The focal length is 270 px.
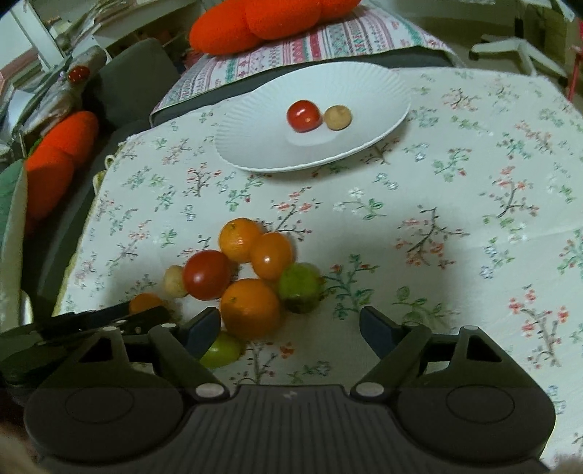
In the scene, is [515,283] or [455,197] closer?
[515,283]

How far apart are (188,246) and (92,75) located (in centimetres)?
53.6

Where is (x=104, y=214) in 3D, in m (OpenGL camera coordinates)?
(-0.284, 0.052, -0.344)

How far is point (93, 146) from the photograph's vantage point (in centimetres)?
43.9

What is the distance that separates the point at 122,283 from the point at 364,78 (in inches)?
14.15

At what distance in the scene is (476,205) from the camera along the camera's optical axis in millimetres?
176

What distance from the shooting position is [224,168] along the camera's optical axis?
298 mm

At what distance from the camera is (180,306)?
0.217 meters

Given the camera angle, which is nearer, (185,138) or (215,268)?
(215,268)

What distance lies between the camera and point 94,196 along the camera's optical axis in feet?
1.297

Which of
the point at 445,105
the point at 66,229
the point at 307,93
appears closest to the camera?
the point at 445,105

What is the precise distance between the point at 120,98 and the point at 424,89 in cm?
59.8

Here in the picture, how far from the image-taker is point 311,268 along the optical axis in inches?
6.88

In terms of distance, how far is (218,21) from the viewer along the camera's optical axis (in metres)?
0.327

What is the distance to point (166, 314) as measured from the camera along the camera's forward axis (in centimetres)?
19.5

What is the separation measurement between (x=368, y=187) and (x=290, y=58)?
28.3 centimetres

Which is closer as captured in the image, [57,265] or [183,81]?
[57,265]

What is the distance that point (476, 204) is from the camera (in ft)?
0.578

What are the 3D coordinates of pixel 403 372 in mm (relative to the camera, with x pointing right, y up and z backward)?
(30, -33, -62)

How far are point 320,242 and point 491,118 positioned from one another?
249 millimetres

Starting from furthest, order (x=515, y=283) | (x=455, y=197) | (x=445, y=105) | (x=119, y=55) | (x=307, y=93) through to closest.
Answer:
1. (x=119, y=55)
2. (x=307, y=93)
3. (x=445, y=105)
4. (x=455, y=197)
5. (x=515, y=283)

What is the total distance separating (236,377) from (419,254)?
15.1 centimetres

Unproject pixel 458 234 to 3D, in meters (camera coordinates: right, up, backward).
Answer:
(0.122, 0.010, -0.169)
